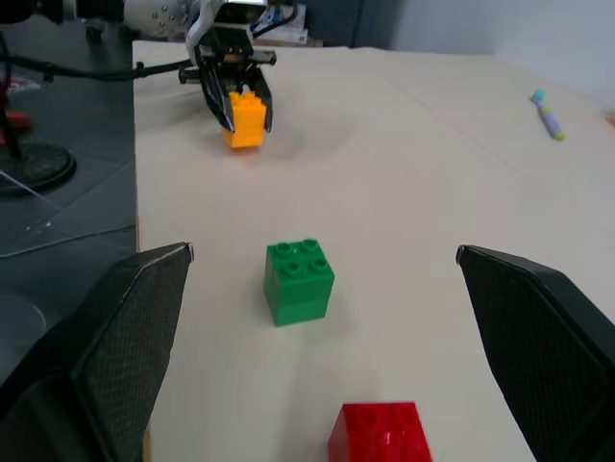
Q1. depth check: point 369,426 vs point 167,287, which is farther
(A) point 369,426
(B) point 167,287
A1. (A) point 369,426

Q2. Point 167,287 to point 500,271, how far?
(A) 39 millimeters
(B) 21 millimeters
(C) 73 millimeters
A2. (C) 73 millimeters

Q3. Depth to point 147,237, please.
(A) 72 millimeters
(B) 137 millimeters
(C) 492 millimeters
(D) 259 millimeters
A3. (D) 259 millimeters

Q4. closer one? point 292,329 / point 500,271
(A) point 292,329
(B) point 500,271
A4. (B) point 500,271

